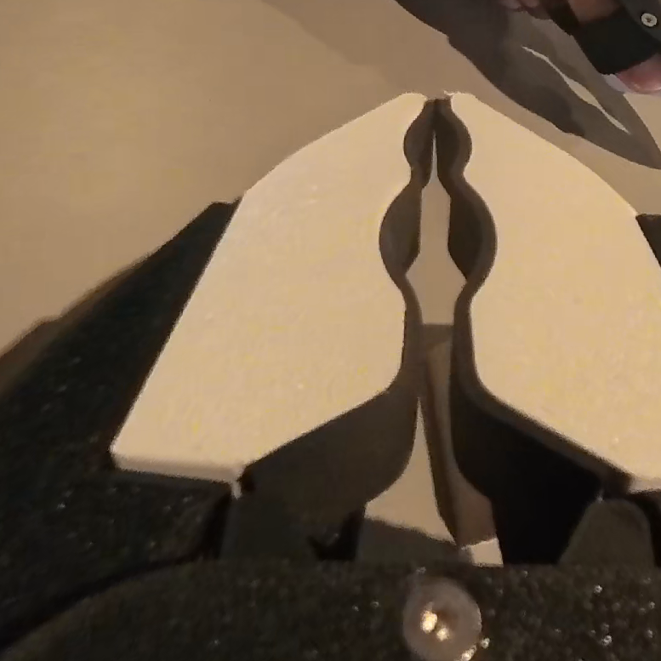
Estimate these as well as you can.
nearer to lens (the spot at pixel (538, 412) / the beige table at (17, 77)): spot at pixel (538, 412)
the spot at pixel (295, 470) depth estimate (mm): 73
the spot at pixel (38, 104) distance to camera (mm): 188
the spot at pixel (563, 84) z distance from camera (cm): 29.9
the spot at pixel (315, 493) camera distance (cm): 7.7
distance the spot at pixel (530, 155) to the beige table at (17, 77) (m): 0.152
